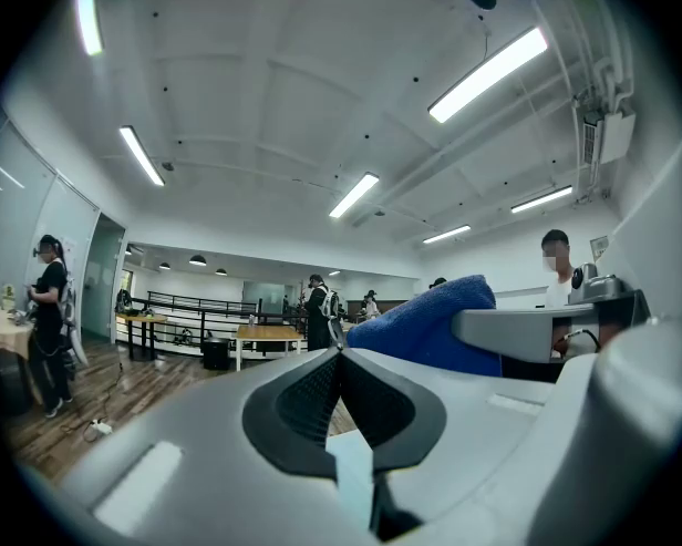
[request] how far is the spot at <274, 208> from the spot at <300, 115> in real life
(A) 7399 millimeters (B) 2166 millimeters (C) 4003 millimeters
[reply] B
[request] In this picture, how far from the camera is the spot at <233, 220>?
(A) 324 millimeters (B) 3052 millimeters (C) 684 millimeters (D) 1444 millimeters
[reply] B
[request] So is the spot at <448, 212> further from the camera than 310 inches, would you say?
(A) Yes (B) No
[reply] B
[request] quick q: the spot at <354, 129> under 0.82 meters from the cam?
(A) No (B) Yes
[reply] A
